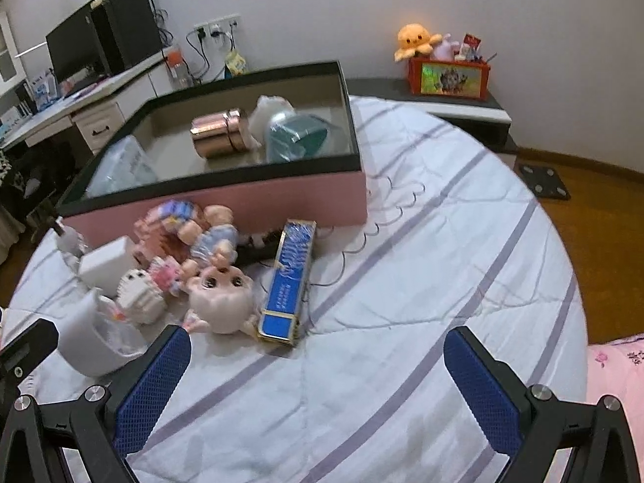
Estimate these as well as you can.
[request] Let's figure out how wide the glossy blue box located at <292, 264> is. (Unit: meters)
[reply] 0.019 m
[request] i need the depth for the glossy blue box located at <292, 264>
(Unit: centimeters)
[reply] 18.2 cm
